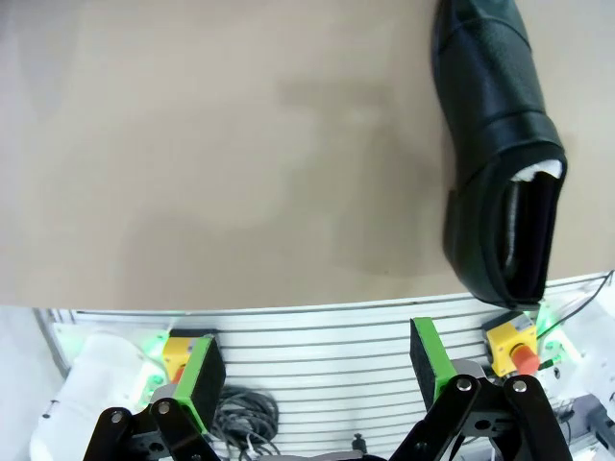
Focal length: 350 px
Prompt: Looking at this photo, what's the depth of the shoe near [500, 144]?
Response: Its depth is about 188 millimeters.

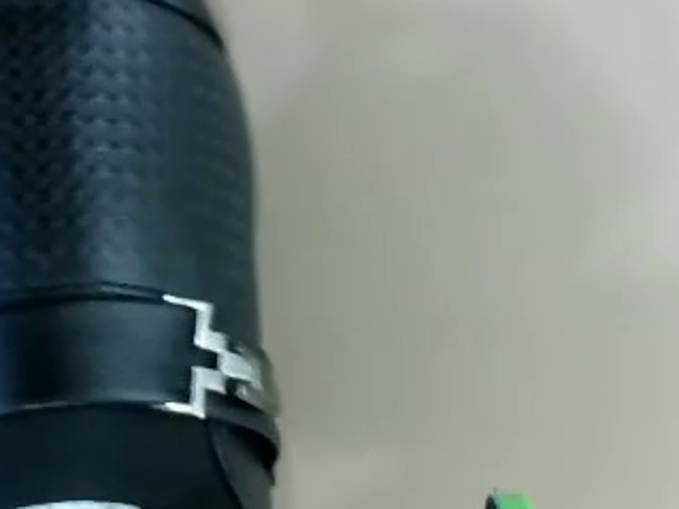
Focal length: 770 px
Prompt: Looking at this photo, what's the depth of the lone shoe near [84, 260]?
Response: Its depth is about 140 millimeters.

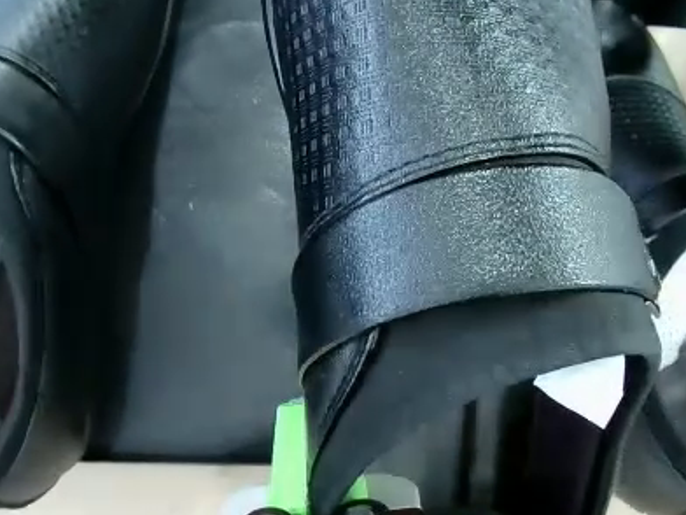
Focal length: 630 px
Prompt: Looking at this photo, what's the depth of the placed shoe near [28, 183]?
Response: Its depth is about 158 millimeters.

